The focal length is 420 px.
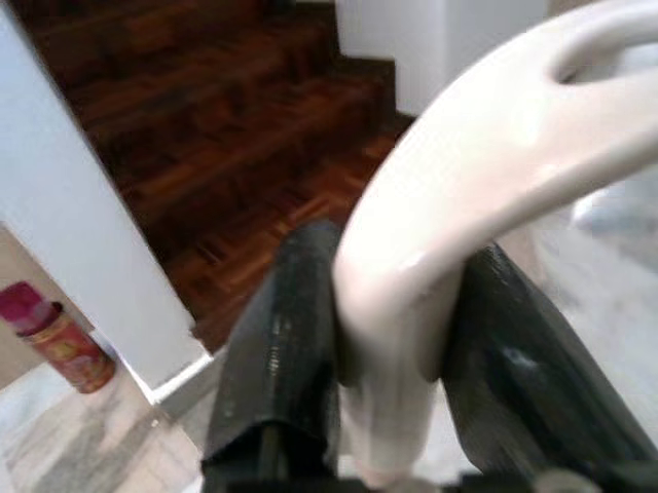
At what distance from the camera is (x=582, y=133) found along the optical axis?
0.078 metres

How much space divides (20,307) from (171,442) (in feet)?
1.393

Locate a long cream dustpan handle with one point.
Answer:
(464, 185)

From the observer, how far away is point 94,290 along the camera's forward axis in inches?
27.76

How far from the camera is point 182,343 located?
865mm

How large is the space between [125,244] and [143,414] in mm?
473

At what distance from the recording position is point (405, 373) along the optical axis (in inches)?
2.79

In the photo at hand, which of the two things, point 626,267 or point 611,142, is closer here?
point 611,142

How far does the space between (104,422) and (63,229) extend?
22.04 inches

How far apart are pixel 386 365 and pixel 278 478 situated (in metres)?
0.045

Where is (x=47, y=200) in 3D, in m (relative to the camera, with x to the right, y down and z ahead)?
(-0.403, -0.055, 0.600)

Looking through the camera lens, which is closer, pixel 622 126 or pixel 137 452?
pixel 622 126

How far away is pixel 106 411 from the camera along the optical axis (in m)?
0.983

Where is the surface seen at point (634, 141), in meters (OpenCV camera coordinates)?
(0.053, -0.017, 0.072)

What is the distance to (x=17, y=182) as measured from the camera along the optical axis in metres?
0.568

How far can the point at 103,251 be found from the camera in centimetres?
68.6

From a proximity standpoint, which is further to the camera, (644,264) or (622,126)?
(644,264)

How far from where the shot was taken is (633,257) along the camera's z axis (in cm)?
102.3
